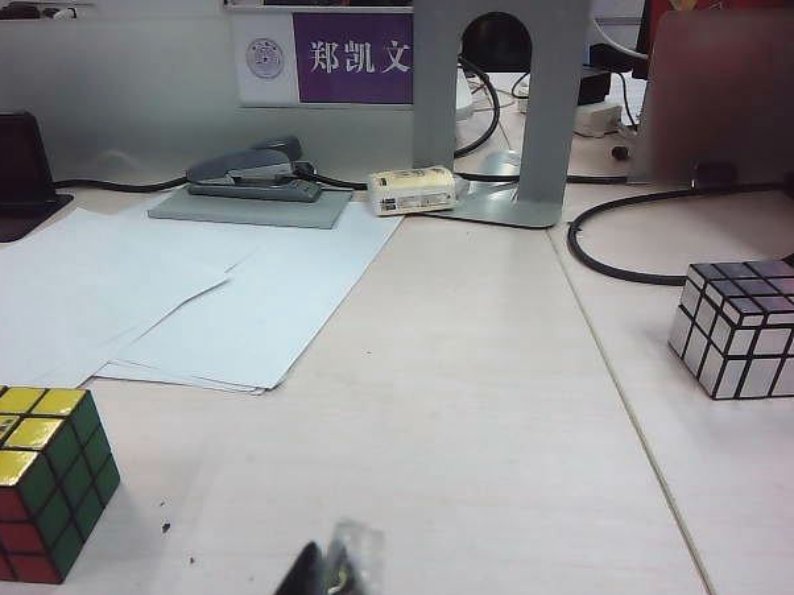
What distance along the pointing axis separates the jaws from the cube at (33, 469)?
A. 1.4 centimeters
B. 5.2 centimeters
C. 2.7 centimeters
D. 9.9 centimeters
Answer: D. 9.9 centimeters
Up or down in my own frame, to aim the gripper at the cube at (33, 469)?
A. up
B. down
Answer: B. down
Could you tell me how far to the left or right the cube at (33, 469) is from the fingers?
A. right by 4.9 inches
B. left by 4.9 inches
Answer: B. left by 4.9 inches
